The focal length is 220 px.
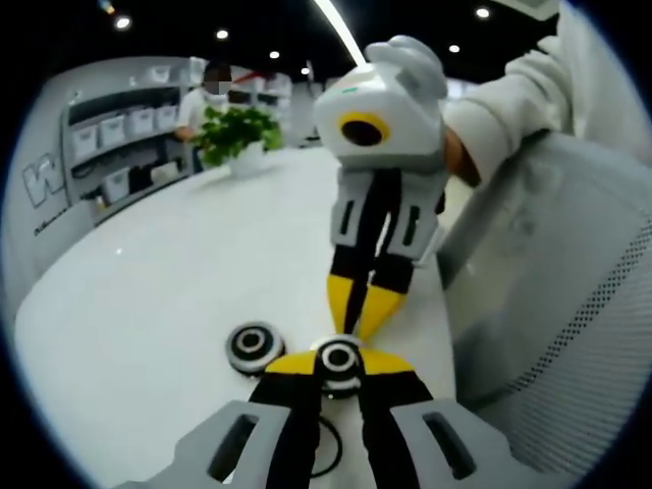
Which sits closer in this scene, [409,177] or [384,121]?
[384,121]

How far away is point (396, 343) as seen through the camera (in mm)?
150

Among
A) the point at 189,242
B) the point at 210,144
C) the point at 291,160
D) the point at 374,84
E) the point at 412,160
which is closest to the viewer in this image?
the point at 374,84

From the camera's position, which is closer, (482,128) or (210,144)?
(482,128)

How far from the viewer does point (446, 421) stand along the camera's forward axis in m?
0.05

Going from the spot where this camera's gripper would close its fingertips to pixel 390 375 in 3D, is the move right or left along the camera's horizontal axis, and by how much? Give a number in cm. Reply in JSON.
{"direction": "right", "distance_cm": 2.0}

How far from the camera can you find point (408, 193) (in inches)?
5.20

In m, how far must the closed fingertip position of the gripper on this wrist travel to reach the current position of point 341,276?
0.05

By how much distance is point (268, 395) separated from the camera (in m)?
0.06

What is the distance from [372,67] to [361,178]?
0.268 feet

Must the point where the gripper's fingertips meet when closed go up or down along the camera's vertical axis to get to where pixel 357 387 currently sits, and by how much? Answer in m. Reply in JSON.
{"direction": "down", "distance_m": 0.021}

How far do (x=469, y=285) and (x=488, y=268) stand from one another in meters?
0.03

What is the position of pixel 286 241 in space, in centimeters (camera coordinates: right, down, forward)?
(-6.4, -1.2, 29.2)

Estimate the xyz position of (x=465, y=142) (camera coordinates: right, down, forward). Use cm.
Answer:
(12.4, -10.3, 15.9)

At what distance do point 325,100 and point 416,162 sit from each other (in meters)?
0.07

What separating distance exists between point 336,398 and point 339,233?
114 millimetres

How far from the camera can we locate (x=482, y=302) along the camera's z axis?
175 mm

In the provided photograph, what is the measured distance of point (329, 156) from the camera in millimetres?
1087

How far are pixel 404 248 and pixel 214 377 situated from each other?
0.532ft

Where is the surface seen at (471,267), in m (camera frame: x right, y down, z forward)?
(0.153, 0.019, 0.207)

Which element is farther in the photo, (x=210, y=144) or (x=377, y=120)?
(x=210, y=144)

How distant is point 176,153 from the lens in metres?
2.09

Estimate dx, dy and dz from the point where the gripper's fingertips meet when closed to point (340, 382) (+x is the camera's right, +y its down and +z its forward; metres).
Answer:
(0.001, 0.018, -0.007)

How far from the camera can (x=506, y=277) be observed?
0.15m

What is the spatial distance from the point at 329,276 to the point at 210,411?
133 mm

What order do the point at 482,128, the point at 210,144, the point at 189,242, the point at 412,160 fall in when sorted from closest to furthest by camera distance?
the point at 412,160 < the point at 482,128 < the point at 189,242 < the point at 210,144

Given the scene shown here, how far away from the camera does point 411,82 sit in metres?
0.09
